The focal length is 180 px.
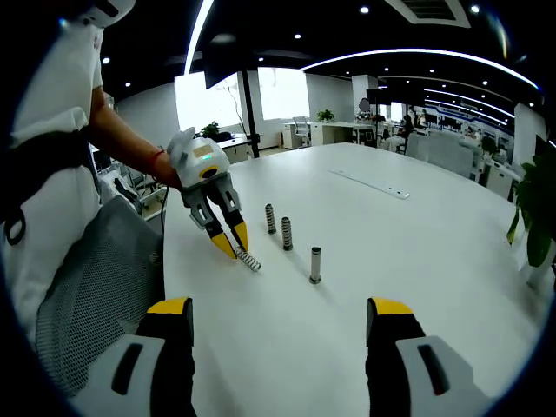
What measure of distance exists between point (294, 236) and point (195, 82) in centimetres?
486.8

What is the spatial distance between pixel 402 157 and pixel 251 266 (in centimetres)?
98.7

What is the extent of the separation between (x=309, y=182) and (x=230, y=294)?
0.419 metres

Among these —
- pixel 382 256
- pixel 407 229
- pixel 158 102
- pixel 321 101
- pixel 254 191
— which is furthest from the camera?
pixel 321 101

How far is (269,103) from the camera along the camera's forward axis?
14.583 feet

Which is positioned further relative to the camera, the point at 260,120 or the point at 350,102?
the point at 350,102

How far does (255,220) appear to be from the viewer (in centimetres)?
40.1

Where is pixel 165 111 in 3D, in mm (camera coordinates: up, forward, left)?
(2497, 3230, 2767)

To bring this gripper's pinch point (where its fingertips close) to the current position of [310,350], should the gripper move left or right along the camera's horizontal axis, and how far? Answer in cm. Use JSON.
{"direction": "right", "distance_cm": 2.8}

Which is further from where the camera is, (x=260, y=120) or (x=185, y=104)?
(x=260, y=120)

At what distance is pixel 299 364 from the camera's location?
14.4 centimetres

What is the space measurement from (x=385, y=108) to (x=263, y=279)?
23.007 feet

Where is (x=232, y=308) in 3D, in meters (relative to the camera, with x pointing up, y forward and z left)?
(-0.122, 0.213, 0.064)

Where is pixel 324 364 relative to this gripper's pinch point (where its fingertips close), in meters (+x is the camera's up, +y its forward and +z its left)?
(-0.092, 0.014, -0.041)

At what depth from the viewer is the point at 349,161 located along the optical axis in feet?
2.470

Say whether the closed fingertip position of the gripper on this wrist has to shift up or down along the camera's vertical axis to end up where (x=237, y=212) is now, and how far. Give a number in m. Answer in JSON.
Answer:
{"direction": "up", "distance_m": 0.067}

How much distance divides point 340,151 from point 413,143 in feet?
1.595

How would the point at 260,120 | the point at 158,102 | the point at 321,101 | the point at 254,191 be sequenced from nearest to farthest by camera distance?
the point at 254,191 → the point at 158,102 → the point at 260,120 → the point at 321,101

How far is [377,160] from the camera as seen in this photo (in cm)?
76.1

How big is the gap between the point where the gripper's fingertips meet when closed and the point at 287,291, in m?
0.116

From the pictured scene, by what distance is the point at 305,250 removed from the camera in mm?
301

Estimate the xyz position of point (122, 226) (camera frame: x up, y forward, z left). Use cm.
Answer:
(-2.1, 26.7, 31.7)

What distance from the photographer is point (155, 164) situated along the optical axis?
0.257 meters

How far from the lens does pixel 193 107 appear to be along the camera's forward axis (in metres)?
3.506

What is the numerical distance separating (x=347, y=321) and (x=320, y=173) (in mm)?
536

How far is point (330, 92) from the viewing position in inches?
197.38

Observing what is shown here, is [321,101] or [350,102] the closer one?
[321,101]
